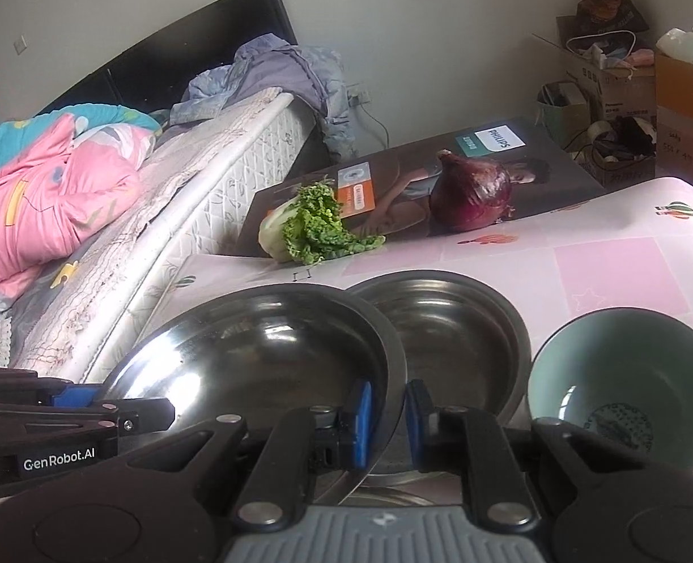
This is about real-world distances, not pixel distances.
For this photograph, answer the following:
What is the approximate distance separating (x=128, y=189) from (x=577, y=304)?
0.824 m

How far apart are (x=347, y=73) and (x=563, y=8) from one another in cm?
92.1

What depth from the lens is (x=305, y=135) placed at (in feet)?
4.810

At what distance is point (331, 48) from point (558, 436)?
159.3cm

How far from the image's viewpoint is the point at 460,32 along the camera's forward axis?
4.585ft

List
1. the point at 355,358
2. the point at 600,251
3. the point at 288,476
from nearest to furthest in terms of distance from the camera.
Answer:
1. the point at 288,476
2. the point at 355,358
3. the point at 600,251

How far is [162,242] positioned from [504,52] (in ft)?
4.754

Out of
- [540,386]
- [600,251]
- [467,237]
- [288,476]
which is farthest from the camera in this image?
[467,237]

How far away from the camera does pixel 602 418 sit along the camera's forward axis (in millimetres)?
213

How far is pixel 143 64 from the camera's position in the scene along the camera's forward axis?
155.8 cm

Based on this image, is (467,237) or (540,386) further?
(467,237)

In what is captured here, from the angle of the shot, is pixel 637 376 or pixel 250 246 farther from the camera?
pixel 250 246

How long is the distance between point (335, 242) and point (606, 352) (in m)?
0.352

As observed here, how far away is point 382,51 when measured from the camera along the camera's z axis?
149.9 cm

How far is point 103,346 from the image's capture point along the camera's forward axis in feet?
1.743

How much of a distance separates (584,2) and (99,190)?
65.49 inches

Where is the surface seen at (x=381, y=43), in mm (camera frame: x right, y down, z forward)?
(120, -939, 1480)

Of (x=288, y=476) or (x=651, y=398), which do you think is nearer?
(x=288, y=476)

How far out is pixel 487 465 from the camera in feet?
0.224

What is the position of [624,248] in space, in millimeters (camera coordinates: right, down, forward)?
(244, -31, 317)

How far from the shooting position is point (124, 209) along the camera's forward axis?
76.7cm

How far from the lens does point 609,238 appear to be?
0.333 meters

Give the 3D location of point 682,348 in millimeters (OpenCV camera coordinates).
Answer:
(188, 37, 181)
